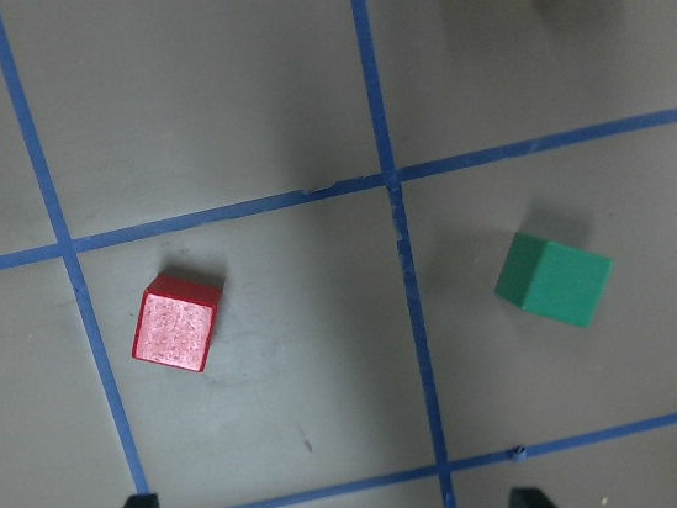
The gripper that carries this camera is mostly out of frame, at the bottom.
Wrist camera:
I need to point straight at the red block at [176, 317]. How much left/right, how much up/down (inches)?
Go 3.4 in to the left and 0.8 in up.
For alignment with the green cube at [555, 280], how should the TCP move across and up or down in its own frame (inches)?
The in-plane displacement from the gripper axis to the green cube at [555, 280] amounts to 6.4 in to the right and 1.7 in up.
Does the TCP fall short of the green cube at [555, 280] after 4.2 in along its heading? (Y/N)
Y
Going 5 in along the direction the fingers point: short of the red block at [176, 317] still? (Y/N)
Y
